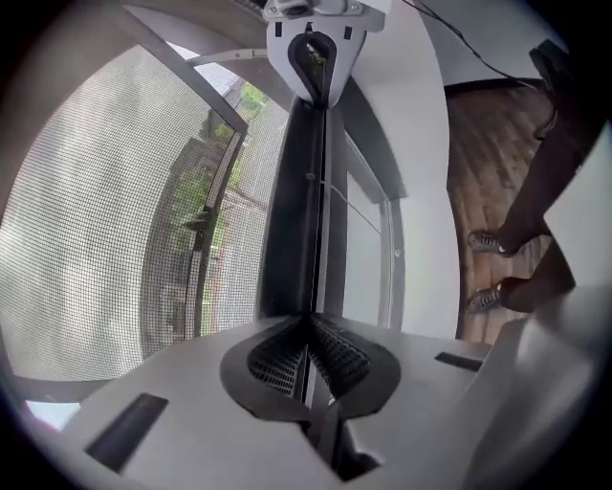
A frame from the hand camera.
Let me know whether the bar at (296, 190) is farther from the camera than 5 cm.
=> Yes
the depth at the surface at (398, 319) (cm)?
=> 69.6 cm
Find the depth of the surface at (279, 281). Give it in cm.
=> 10.8 cm
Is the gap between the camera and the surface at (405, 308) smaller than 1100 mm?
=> Yes
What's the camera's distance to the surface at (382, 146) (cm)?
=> 49.7 cm
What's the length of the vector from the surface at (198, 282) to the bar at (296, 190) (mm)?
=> 346 mm
